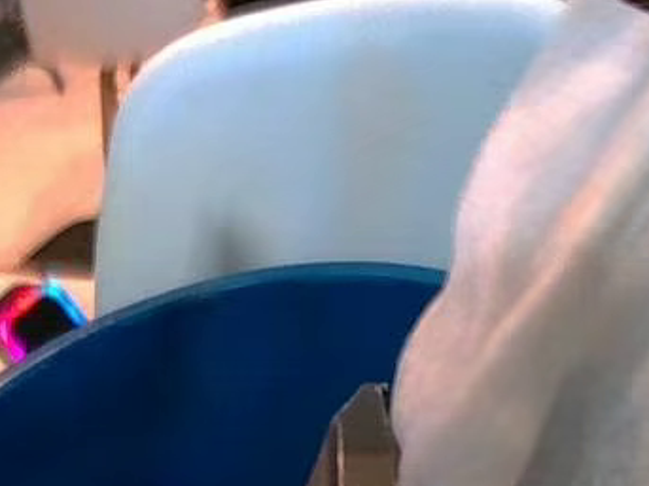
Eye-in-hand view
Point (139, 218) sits 45.6 centimeters from the camera.
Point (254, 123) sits 44.0 centimeters from the camera.
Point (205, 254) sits 44.9 centimeters from the camera.
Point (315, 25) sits 42.3 centimeters from the camera.
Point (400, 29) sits 41.0 centimeters from the camera.
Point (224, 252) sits 44.7 centimeters from the camera.
